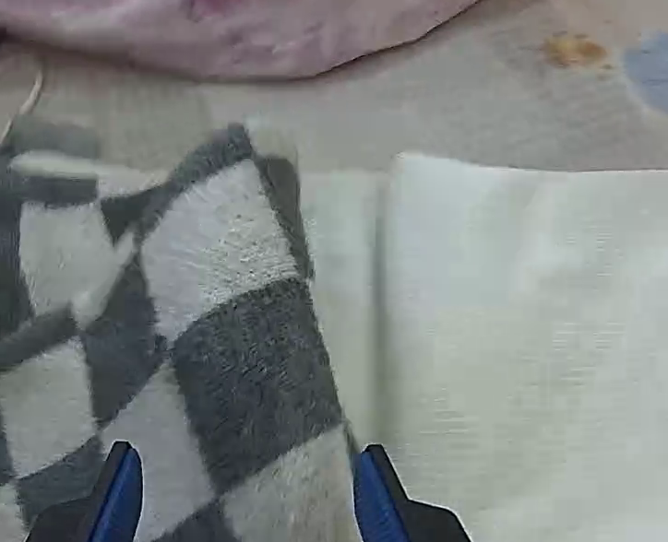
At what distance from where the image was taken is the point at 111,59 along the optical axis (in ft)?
1.046

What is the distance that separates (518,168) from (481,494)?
0.152m

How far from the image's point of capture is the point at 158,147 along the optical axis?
0.297 metres

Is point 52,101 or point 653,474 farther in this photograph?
point 52,101

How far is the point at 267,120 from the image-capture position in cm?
29.6

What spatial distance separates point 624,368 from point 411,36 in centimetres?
20.6

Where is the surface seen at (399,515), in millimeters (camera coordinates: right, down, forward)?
(13, 42, 92)

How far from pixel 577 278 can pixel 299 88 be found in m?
0.174

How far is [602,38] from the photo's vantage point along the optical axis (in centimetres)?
29.4

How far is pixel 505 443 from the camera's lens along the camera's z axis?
21.0cm

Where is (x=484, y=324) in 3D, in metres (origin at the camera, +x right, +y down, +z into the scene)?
(0.063, 0.021, 0.229)

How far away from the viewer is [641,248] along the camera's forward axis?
0.764 ft

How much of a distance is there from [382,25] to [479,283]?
15.3cm

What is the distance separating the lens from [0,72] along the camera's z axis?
13.30 inches

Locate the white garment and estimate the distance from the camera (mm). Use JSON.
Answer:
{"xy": [659, 362], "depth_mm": 212}

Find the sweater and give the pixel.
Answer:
[59, 418]

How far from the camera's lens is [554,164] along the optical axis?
26.7 centimetres

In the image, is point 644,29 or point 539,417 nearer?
point 539,417
